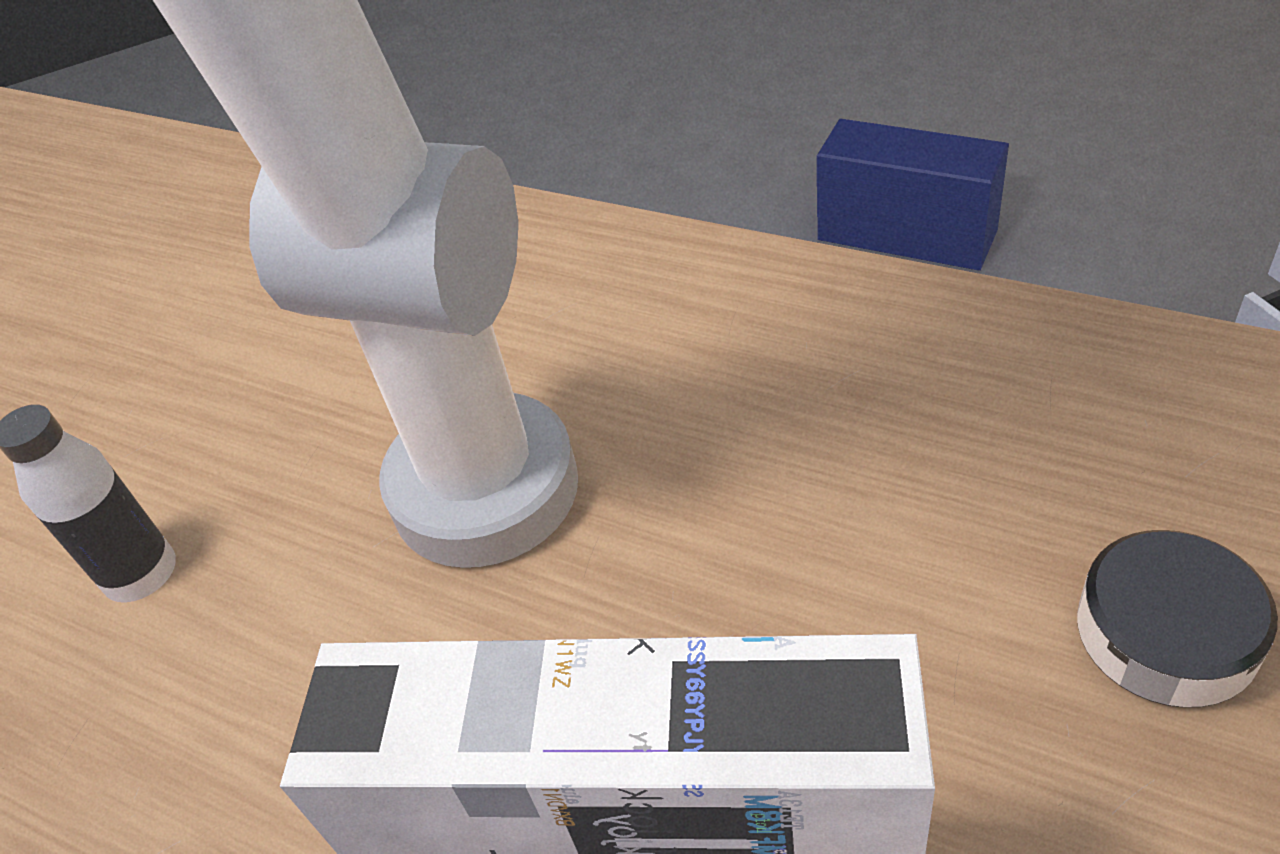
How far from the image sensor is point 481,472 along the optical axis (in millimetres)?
616

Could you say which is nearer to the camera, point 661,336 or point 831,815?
point 831,815

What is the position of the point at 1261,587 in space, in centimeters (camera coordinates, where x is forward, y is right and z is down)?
(52.8, 29.7, 7.7)

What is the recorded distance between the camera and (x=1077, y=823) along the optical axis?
0.499m

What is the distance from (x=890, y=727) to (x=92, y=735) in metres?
0.449

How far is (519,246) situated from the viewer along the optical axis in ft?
2.758

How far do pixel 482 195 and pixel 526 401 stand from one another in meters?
0.187

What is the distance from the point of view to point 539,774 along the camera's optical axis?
37.5cm

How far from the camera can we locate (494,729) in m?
0.388

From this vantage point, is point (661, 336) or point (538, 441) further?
point (661, 336)

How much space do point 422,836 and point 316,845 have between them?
159 millimetres

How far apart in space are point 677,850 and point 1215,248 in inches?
77.60

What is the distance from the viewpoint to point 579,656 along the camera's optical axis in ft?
1.324

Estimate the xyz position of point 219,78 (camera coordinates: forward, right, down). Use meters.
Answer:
(0.414, -0.158, -0.131)

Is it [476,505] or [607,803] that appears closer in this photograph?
[607,803]

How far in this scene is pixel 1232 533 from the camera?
1.936 feet

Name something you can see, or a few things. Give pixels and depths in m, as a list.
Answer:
- can (1176,618): 0.523 m

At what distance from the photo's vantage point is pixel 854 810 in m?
0.370
